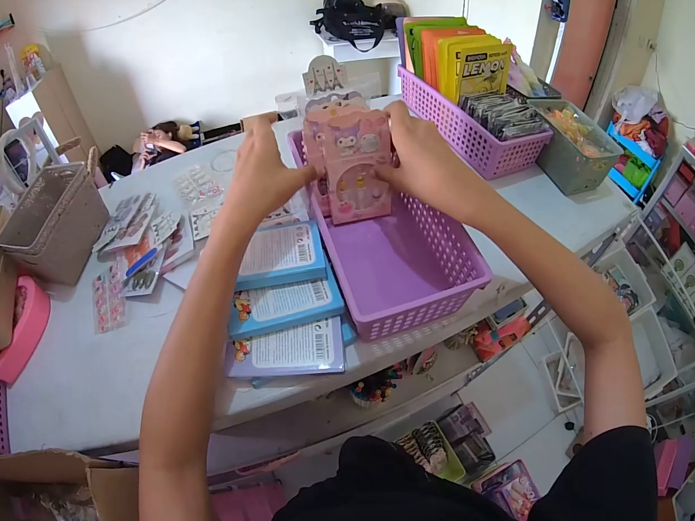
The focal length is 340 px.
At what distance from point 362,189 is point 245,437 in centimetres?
58.0

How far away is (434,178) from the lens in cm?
25.1

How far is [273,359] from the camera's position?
265mm

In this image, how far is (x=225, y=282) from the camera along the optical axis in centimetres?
23.3

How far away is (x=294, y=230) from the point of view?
12.38 inches

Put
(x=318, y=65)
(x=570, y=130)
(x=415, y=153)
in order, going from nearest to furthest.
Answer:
(x=415, y=153) < (x=318, y=65) < (x=570, y=130)

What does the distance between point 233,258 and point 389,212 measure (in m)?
0.20

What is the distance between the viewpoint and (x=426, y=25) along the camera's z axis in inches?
15.43

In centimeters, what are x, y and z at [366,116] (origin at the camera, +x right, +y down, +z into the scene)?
(1.9, -13.6, 30.2)

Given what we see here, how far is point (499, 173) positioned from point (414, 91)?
18.8 cm

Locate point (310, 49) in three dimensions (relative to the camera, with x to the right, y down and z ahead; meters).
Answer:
(-0.238, -1.414, 1.966)

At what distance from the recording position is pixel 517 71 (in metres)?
0.46

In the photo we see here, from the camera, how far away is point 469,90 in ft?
1.30

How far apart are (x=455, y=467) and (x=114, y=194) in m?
1.34

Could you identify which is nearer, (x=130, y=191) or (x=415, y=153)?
(x=415, y=153)

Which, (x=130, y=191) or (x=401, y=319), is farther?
(x=130, y=191)

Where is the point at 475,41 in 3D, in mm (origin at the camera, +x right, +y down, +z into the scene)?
(172, -284, 358)

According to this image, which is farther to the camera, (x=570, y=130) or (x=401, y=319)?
(x=570, y=130)

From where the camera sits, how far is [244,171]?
0.25m

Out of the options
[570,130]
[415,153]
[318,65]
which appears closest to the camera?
[415,153]

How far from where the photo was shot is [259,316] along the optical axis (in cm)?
27.1

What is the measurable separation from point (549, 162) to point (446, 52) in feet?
0.69

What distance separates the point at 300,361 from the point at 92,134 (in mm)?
2489
